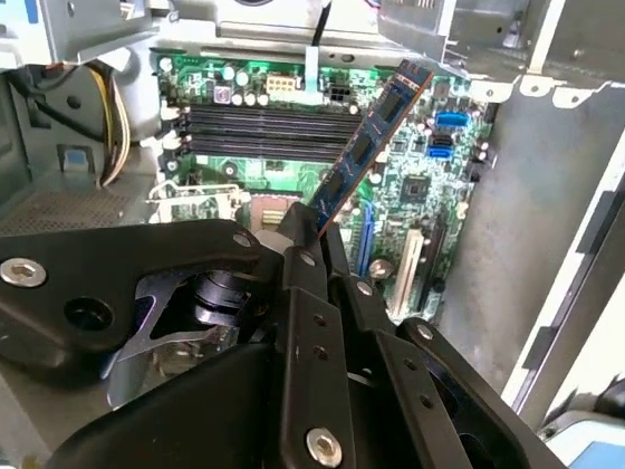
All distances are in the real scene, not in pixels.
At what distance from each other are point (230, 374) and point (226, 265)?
3.1cm

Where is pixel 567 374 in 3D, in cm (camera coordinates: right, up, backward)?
(14.0, -7.7, -24.5)

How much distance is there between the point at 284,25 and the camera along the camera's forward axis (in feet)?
1.006

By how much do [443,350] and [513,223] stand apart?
0.225m

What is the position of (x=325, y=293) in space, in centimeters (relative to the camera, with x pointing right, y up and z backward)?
(0.3, -1.5, -11.0)

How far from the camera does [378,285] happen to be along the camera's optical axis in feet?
1.299

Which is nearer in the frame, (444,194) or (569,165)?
(569,165)

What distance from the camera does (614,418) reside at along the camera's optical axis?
52.2cm

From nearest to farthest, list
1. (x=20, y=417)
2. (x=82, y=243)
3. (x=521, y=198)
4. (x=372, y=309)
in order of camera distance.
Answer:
(x=20, y=417)
(x=82, y=243)
(x=372, y=309)
(x=521, y=198)

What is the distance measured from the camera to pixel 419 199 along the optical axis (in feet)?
1.185

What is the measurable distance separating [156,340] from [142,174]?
0.278 metres

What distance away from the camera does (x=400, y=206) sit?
36.4 cm

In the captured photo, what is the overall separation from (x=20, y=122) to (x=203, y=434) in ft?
1.135

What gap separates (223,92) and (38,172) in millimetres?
166

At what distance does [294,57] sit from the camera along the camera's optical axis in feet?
1.020

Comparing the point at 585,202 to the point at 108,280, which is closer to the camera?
the point at 108,280

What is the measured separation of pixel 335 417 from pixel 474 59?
0.210m

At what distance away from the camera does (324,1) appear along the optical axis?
28.1 cm

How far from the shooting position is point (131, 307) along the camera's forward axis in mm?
73

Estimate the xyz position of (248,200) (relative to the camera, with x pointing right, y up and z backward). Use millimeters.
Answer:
(-51, 27, -351)

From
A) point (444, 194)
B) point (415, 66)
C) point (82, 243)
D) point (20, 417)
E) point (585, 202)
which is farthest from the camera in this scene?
point (444, 194)

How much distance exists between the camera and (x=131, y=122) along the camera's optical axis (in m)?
0.326

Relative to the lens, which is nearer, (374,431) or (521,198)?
(374,431)
